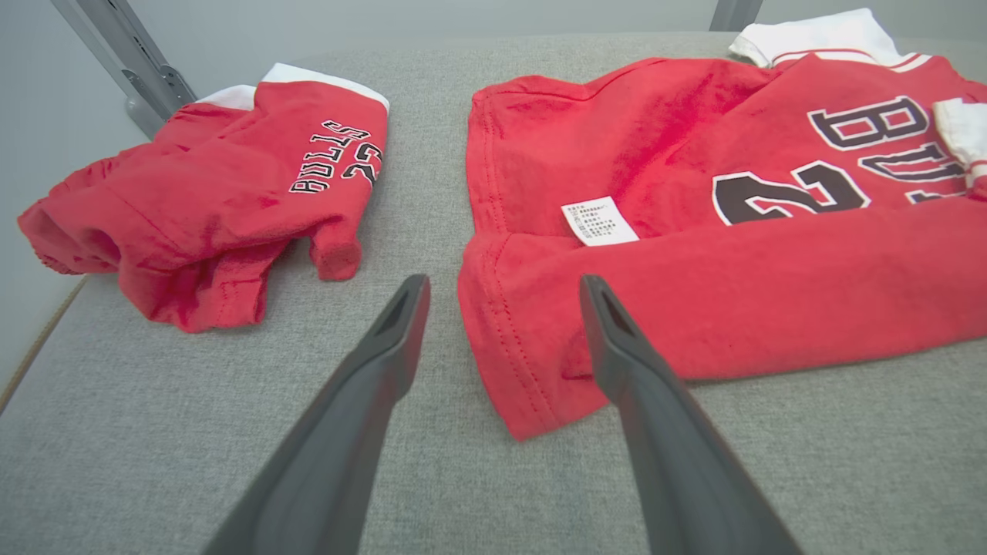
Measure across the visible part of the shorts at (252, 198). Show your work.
Physical span ≈ 18.1 cm
Edges: (102, 273), (387, 133)
Span in pixels = sqrt((387 - 102)^2 + (273 - 133)^2) = 318 px
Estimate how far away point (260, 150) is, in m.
0.22
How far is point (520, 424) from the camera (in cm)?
13.8
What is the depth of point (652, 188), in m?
0.20
